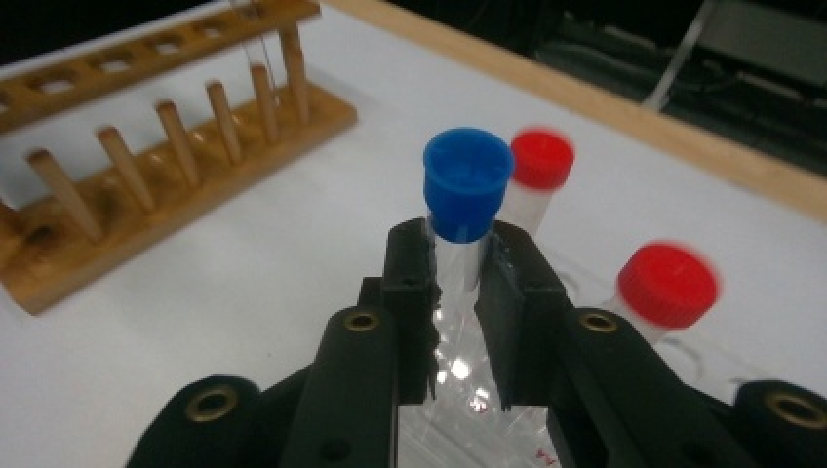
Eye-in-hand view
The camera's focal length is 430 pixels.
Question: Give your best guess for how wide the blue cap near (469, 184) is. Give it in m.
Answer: 0.012 m.

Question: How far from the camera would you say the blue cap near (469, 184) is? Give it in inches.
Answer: 2.5 in.

